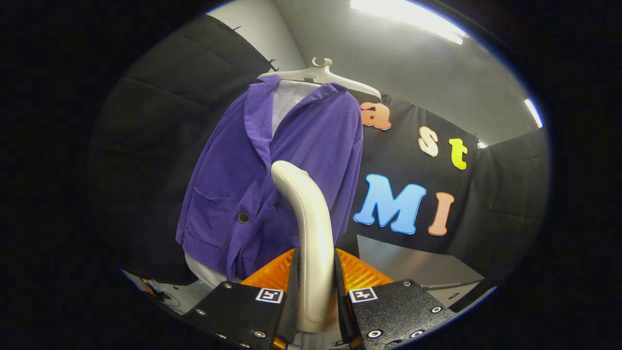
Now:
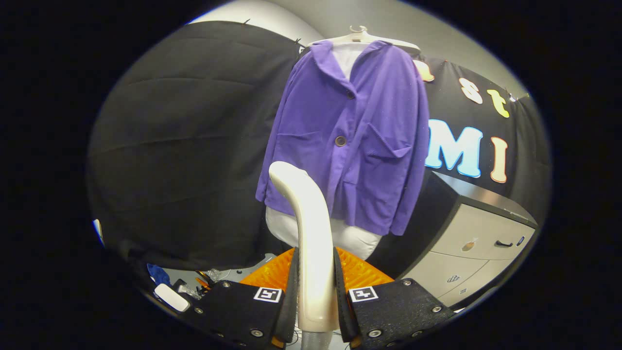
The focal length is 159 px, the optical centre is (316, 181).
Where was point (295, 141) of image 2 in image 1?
[205, 202]
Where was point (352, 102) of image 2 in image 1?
[263, 175]
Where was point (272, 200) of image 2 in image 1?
[189, 246]
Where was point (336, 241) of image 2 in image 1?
hidden
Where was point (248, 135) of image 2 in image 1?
[185, 161]
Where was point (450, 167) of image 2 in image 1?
[382, 224]
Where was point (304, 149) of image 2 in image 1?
[213, 213]
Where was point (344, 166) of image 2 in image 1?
[242, 244]
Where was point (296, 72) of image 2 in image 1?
[227, 114]
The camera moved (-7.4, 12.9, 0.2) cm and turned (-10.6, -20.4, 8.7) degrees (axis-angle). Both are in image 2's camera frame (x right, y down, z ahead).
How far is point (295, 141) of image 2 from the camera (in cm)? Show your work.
Match in image 1: (205, 202)
Lens distortion: too large to triangulate
Estimated depth ≈ 38.1 cm
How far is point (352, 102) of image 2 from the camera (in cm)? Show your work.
Match in image 1: (263, 175)
Lens distortion: too large to triangulate
Estimated depth ≈ 28.7 cm
